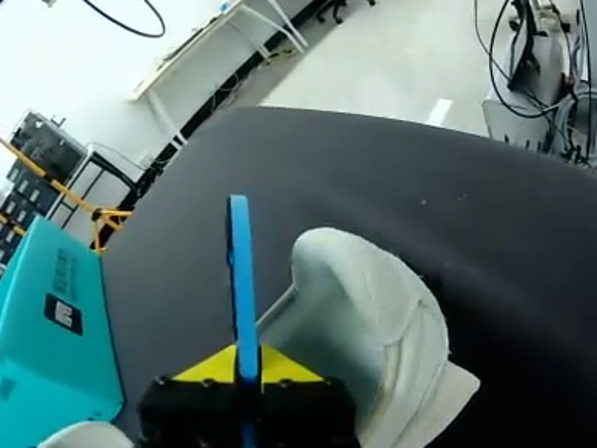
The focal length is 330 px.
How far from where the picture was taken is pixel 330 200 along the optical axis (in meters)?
0.290

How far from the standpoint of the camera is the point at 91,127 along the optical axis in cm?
238.3

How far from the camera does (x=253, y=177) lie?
0.387 m

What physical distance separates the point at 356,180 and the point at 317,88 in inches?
81.39

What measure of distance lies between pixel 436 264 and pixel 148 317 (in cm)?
31.6

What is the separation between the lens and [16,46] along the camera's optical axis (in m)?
1.668

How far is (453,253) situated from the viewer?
0.645ft

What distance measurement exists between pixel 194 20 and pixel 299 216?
3131mm

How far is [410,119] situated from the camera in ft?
4.832

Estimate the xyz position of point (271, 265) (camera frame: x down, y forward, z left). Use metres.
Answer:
(0.036, 0.283, 0.023)

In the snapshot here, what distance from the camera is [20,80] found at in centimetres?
181.3

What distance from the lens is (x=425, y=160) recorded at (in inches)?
9.98

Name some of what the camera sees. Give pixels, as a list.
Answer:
- blue insole (240, 279)

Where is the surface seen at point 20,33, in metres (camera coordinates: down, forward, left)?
(-1.726, 1.642, 2.285)

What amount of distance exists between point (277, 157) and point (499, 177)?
252 millimetres

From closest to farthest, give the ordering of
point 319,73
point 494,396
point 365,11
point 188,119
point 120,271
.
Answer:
point 494,396 < point 120,271 < point 319,73 < point 365,11 < point 188,119

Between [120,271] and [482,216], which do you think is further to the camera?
[120,271]

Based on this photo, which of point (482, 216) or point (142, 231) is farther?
point (142, 231)
